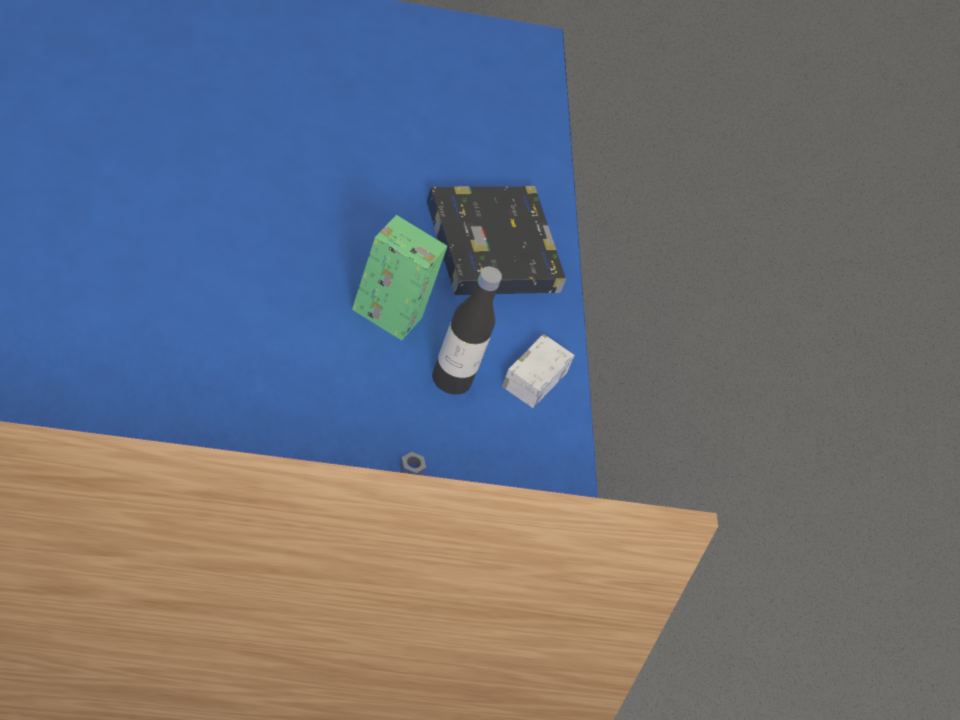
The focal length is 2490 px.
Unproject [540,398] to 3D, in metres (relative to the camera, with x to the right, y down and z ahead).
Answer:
(0.088, 0.056, 3.638)

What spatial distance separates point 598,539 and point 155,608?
0.57 metres

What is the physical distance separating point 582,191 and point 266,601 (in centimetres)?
195.5

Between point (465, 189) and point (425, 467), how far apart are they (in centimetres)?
54.3

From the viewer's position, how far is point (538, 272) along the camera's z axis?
3.76m

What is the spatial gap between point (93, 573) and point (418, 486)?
0.43 m

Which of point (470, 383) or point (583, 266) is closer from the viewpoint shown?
point (470, 383)

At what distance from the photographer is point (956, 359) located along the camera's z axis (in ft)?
15.98

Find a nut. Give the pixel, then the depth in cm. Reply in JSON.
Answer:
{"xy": [415, 461], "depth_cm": 350.6}

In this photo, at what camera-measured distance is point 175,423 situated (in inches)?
135.97

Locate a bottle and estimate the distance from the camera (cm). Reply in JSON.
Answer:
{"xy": [467, 336], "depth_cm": 351.6}

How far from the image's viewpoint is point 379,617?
10.367ft

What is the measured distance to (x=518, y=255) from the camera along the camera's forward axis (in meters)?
3.78

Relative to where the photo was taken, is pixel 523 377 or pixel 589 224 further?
pixel 589 224

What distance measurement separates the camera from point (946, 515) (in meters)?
4.60

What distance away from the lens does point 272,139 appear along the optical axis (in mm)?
3852

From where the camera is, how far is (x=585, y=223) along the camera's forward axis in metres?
4.86

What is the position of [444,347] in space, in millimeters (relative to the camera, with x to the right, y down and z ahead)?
(-51, -18, 3566)

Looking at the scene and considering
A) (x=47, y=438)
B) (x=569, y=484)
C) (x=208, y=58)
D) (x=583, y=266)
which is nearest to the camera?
(x=47, y=438)
